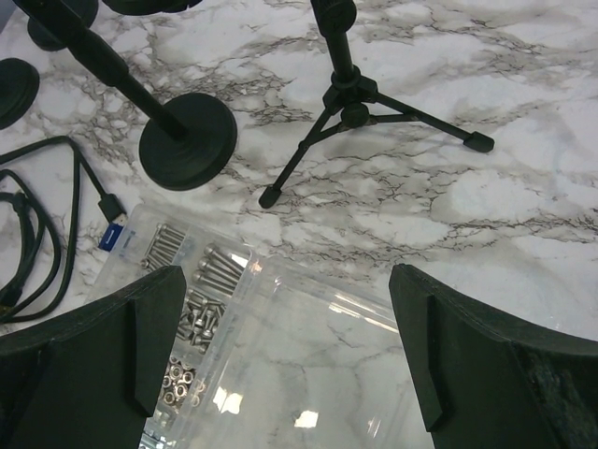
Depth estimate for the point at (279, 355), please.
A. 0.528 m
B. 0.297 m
B.
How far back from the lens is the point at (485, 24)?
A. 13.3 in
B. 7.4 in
A.
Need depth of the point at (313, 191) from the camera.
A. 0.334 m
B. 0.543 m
A.
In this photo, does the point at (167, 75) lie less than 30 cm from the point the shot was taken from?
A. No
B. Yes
A.
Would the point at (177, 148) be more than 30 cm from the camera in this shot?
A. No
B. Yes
B.
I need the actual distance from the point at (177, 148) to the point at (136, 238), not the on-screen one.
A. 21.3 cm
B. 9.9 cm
B.
